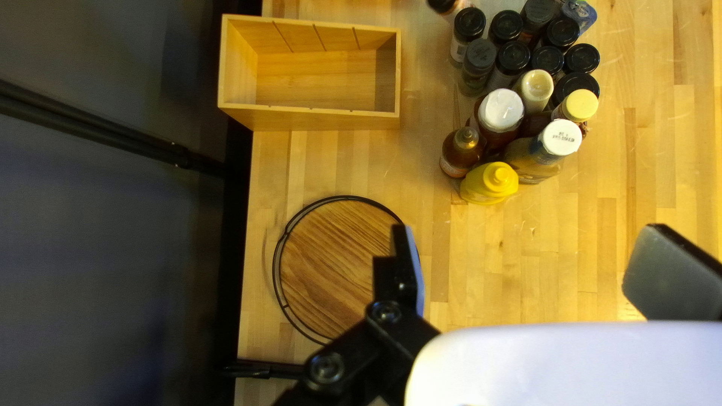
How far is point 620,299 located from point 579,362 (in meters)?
0.65

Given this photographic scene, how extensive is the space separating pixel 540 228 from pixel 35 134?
28.29 inches

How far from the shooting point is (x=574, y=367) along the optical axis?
0.07 metres

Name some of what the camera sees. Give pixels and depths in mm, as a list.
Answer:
- yellow bottle [488, 183]: 517 mm

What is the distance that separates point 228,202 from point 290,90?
356mm

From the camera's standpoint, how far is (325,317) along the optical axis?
25.41 inches

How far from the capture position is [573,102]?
0.45 metres

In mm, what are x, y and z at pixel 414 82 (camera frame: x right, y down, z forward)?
(96, -222, 683)

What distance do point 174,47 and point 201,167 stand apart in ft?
0.76

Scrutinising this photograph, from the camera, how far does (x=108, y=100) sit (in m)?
0.61

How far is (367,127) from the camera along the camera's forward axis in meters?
0.67

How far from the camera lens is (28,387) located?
482 mm

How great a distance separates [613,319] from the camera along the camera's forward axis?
1.983 feet

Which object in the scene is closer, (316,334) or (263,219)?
(316,334)

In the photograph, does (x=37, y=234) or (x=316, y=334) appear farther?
(x=316, y=334)

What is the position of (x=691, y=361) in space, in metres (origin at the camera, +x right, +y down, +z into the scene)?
(0.061, 0.028, 0.072)

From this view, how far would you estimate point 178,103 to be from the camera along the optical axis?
763 millimetres

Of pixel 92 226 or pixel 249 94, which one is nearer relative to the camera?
pixel 92 226
